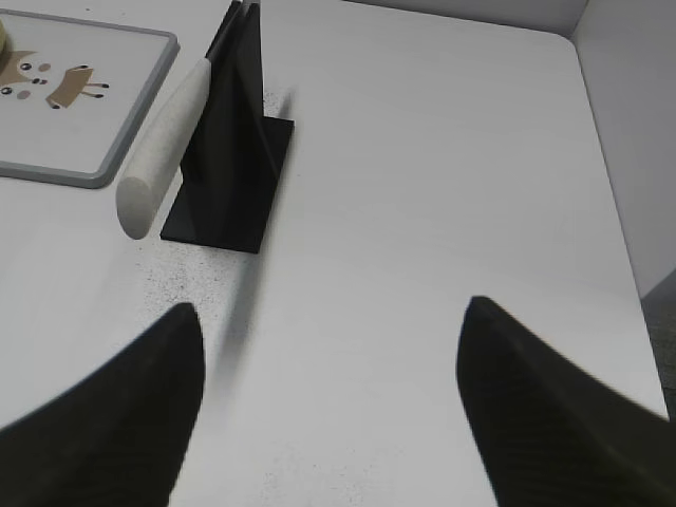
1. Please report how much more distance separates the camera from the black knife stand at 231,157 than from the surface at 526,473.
12.3 inches
